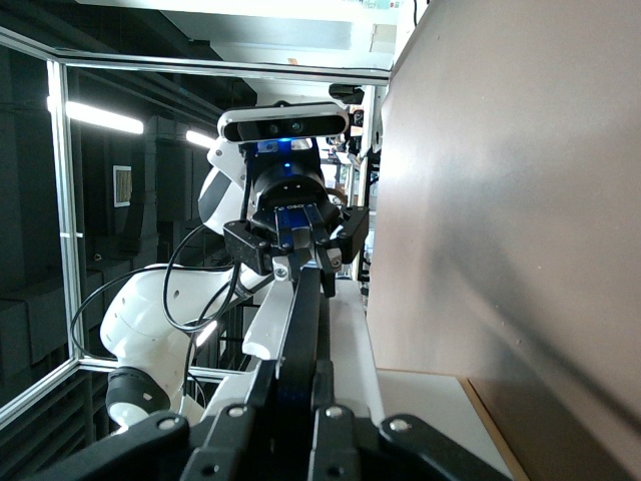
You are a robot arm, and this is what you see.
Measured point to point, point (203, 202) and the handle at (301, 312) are 11.3in apart.
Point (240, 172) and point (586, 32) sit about 11.1in from each other.
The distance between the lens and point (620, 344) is 7.5in.
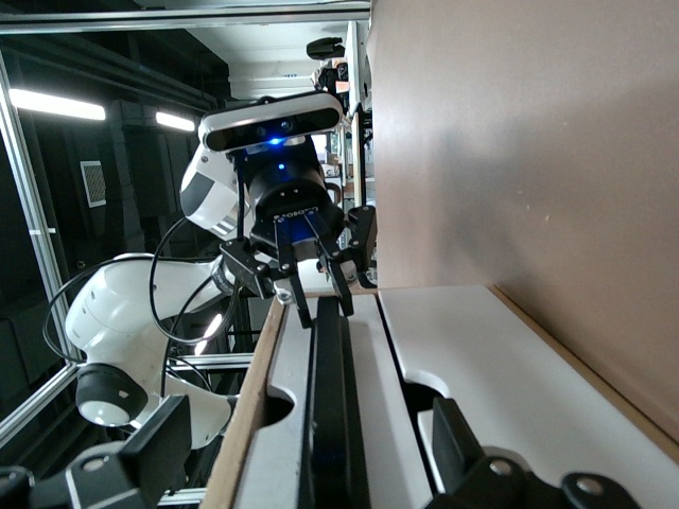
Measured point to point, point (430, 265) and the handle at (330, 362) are 18.3in apart.
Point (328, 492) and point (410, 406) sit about 3.3in from each other.
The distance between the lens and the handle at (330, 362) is 7.7in.
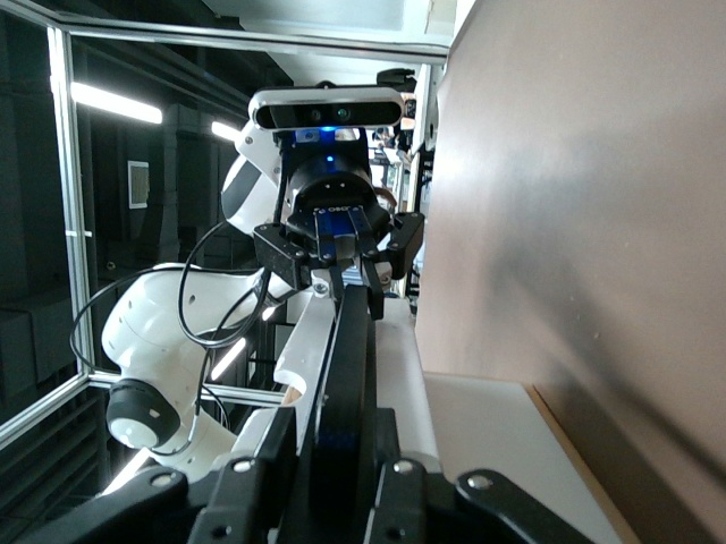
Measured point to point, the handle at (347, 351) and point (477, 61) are 30.7in apart.
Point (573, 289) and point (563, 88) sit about 7.1in from each other.
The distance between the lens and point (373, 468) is 5.2in.
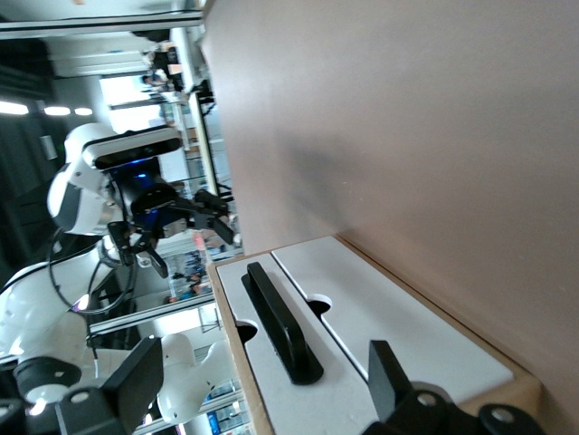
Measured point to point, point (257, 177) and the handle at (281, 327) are 29.0in apart.
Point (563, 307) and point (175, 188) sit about 18.7in from each other.
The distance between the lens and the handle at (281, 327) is 11.7in.
